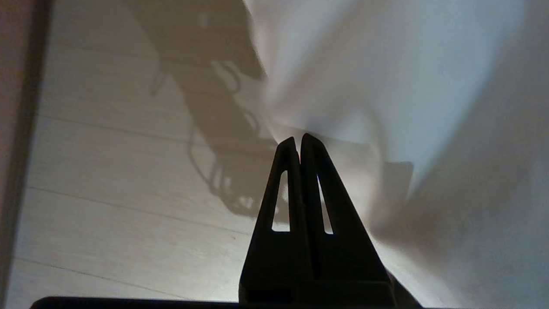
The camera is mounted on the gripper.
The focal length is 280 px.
Query: please estimate depth for the pale floor at (116, 193)
[1] 749mm
[2] 1563mm
Result: 1
Query: What distance is pixel (31, 280) from the camera at?
[1] 1298mm
[2] 2066mm
[3] 512mm
[4] 815mm
Result: 4
Query: How far back from the lens is pixel (197, 184)?
[1] 1193mm
[2] 1988mm
[3] 716mm
Result: 3
Query: What is the distance between the camera and pixel (91, 283)?
[1] 562mm
[2] 788mm
Result: 2
Query: At what distance from the camera does pixel (168, 165) appear?
[1] 1027mm
[2] 721mm
Result: 2
Query: Would you say pixel (66, 26) lies more than 1100mm from where the camera is?
[1] No
[2] Yes
Result: 1
Query: Report the point-to-point distance between the pale floor at (116, 193) and pixel (88, 230).
[1] 289mm
[2] 99mm
[3] 142mm
[4] 202mm
Result: 3
